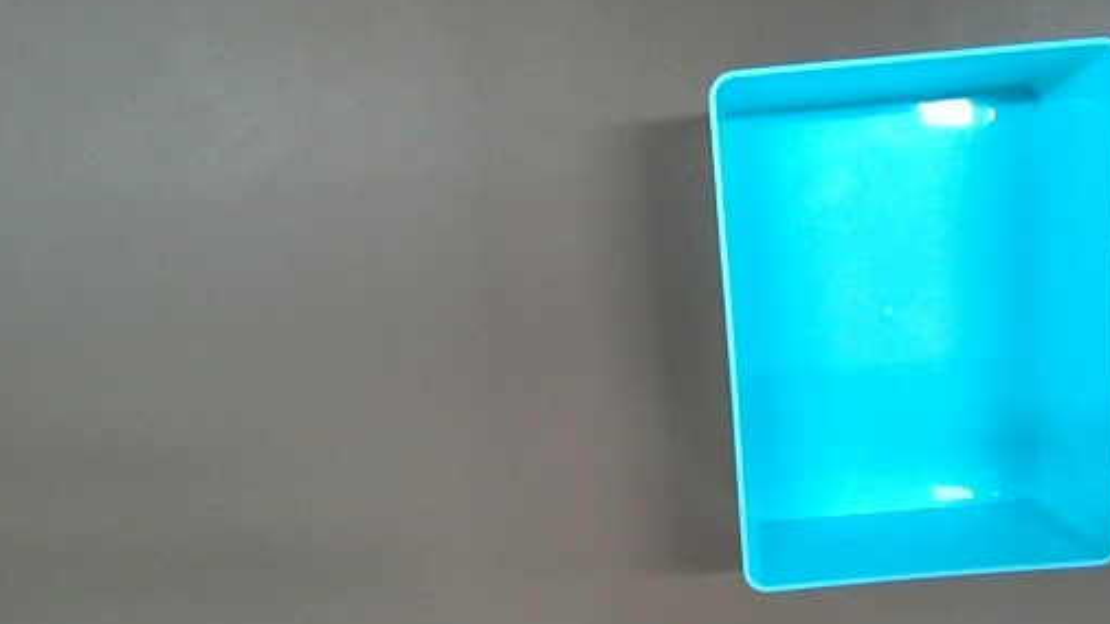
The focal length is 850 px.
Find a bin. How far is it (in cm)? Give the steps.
Pixel: (922, 548)
Opposite edges: (916, 56), (953, 575)
Size in the image = sqrt((953 - 916)^2 + (575 - 56)^2) = 520 px
Actual size ≈ 31.4 cm
Distance = focal length * actual size / size in the image = 850 * 31.4 / 520 = 51.3 cm
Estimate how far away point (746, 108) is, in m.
0.556
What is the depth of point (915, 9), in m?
0.571
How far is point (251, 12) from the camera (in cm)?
58.1
